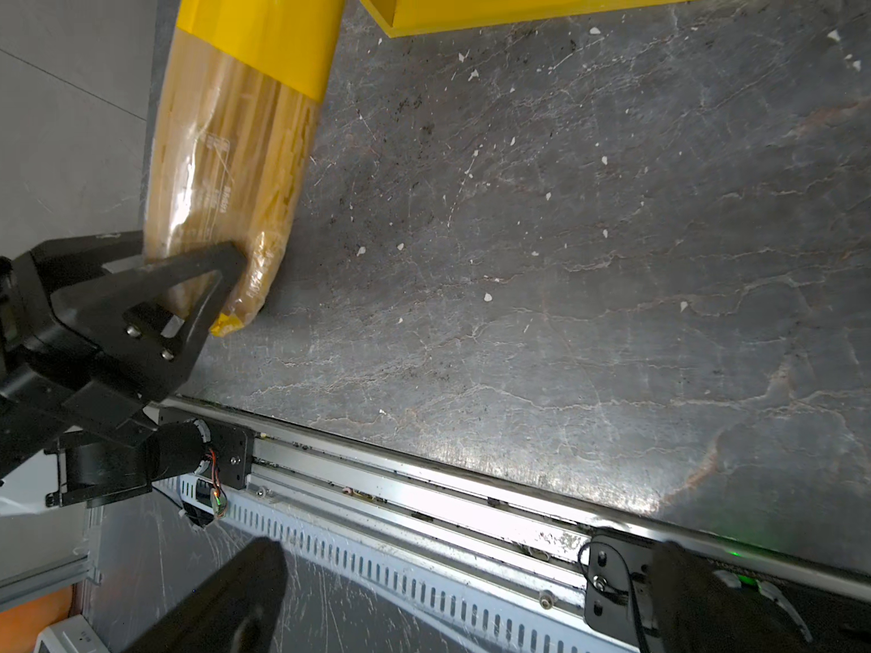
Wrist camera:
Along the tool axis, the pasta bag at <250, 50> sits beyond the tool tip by 16.4 cm.
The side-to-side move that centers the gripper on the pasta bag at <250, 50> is 10.3 cm left.
